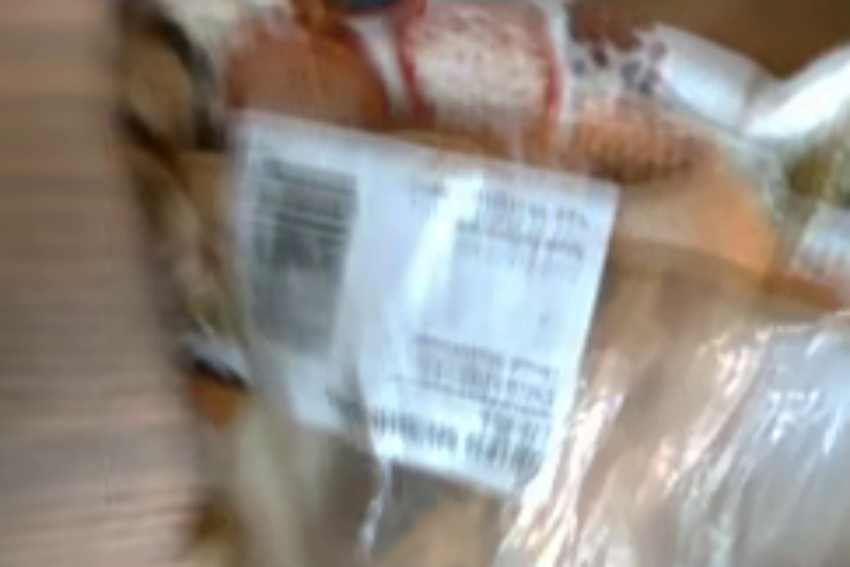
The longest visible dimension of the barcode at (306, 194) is 28 millimetres.
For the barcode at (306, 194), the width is 14 millimetres.
